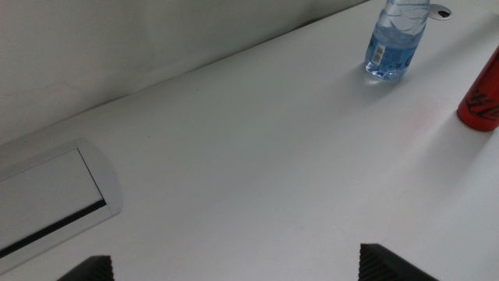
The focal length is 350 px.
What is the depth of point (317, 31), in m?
0.58
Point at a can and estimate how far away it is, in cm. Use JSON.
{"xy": [479, 105], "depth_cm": 43.8}
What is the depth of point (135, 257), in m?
0.37
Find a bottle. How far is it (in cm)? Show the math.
Pixel: (399, 28)
Endpoints: (374, 28), (417, 44)
Size in the image = sqrt((417 - 374)^2 + (44 - 28)^2) = 46 px
True size ≈ 5.9 cm
Depth = focal length * true size / size in the image = 350 * 5.9 / 46 = 44.9 cm
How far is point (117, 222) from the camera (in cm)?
38.9
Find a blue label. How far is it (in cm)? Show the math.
Pixel: (391, 58)
Endpoints: (368, 49), (410, 61)
Size in the image = sqrt((410 - 368)^2 + (61 - 49)^2) = 44 px
True size ≈ 6.0 cm
Depth = focal length * true size / size in the image = 350 * 6.0 / 44 = 47.7 cm
